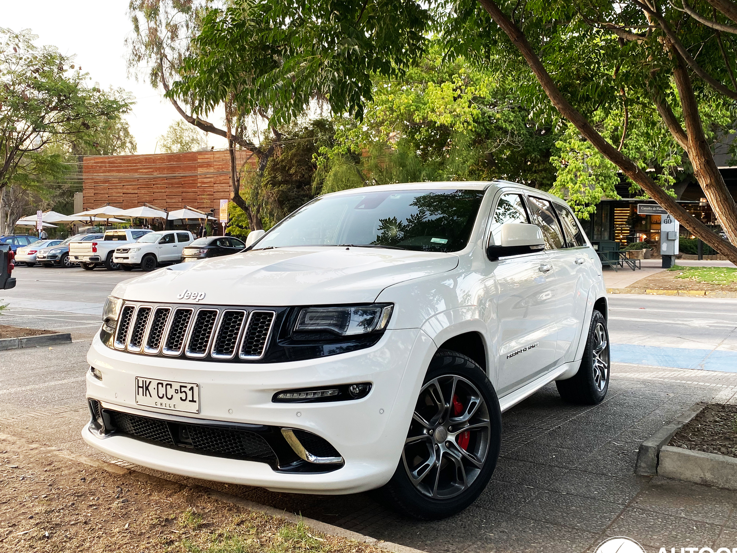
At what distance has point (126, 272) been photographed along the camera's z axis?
29618 millimetres

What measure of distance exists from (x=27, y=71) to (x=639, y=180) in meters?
8.79

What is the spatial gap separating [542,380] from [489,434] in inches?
51.2

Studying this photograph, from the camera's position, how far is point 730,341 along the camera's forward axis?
32.5ft

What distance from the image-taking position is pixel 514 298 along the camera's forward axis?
4.37 meters

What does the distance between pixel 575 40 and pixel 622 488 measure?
4081 mm

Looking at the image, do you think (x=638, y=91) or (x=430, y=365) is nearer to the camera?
(x=430, y=365)

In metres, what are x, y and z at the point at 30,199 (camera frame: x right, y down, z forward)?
(-26.80, -6.12, 55.27)

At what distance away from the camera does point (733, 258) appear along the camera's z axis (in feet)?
14.4

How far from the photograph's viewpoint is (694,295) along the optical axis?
17.3m

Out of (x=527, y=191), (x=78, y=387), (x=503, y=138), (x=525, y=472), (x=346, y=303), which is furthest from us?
(x=503, y=138)

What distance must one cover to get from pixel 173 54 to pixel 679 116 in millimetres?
22284

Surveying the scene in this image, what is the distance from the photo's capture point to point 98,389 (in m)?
3.66

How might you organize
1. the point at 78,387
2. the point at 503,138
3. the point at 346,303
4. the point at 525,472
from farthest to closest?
the point at 503,138, the point at 78,387, the point at 525,472, the point at 346,303

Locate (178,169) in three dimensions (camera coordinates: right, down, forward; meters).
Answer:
(-11.94, -6.73, 43.91)

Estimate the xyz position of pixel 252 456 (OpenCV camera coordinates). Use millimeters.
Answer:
(-522, 811, 3192)

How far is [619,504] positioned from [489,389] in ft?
3.05

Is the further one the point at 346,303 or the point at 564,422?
the point at 564,422

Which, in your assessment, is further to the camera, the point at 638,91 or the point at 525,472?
the point at 638,91

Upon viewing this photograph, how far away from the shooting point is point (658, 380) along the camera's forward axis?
23.9ft

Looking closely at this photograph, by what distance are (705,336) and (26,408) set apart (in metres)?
9.06

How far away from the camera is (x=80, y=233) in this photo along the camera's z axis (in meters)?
35.2

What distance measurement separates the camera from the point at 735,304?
15.1m
